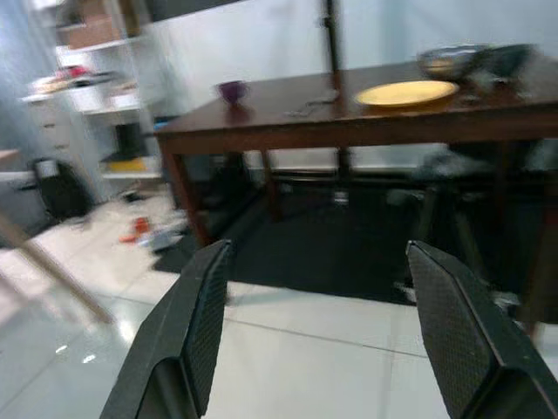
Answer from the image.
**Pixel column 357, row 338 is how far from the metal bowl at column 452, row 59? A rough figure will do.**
75 centimeters.

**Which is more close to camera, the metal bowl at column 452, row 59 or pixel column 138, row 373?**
Pixel column 138, row 373.

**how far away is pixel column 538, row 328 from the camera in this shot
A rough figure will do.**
80 centimeters.

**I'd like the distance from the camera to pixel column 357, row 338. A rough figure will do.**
98 centimeters.

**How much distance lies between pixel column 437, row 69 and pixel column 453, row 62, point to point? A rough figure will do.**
4 centimeters.

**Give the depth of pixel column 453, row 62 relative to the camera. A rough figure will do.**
81 centimeters.

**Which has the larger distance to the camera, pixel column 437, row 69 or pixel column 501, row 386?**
Pixel column 437, row 69.

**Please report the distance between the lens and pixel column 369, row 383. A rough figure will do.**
86 centimeters.

